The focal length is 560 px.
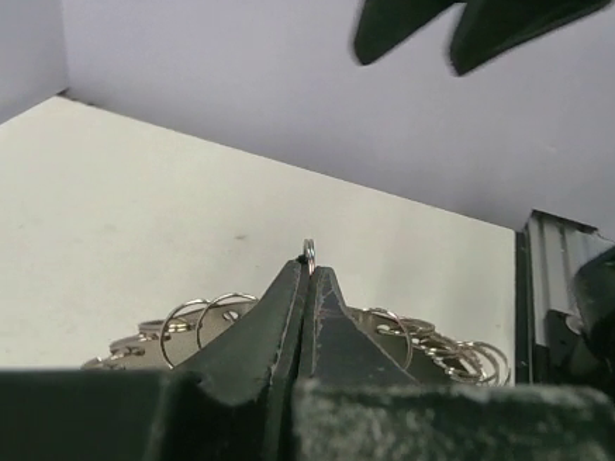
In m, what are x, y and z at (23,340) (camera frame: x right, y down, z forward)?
(-0.245, 0.095, 0.488)

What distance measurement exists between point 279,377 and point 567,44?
0.68 m

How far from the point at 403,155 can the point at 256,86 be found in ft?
0.75

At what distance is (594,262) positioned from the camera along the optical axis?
478mm

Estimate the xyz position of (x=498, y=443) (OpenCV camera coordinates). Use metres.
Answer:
(0.011, 0.012, 0.031)

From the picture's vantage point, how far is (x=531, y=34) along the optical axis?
224 mm

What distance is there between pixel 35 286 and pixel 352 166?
44.9 centimetres

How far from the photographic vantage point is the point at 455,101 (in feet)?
2.34

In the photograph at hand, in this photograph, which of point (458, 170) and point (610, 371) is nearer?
point (610, 371)

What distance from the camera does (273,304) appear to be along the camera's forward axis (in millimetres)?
111

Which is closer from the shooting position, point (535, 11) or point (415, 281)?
point (535, 11)

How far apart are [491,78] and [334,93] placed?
0.686ft

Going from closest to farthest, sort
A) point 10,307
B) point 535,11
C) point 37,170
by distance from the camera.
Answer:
point 535,11 → point 10,307 → point 37,170

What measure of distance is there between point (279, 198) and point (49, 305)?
0.30 meters

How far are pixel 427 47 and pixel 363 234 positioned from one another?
0.818ft

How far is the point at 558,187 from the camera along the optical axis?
0.73m

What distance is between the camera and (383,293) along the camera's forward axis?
602 millimetres

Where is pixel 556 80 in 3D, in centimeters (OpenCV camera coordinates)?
(30.6, -18.4, 65.9)

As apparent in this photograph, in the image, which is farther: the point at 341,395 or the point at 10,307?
the point at 10,307

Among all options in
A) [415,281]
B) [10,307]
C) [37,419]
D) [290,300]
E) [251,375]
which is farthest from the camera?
[415,281]

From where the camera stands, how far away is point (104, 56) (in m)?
0.84

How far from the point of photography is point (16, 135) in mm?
738

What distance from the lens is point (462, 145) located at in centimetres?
74.2
